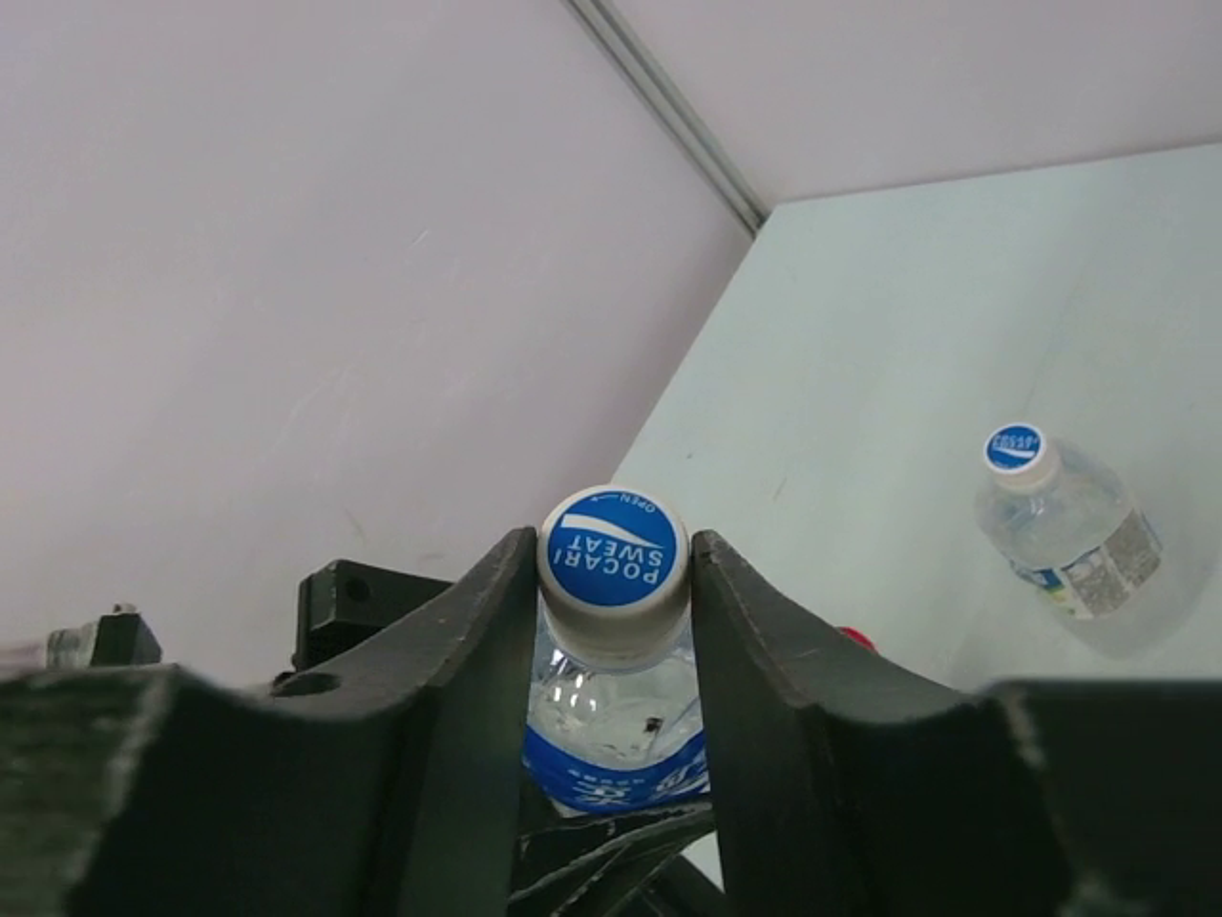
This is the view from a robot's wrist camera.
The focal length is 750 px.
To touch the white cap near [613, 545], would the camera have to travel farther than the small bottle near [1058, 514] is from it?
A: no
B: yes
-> A
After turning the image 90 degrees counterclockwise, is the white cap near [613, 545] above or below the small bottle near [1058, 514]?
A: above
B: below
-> B
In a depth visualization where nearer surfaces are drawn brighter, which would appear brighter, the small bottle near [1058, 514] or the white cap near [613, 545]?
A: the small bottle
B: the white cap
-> B
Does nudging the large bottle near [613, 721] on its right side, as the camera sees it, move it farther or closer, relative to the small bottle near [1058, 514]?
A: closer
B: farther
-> B
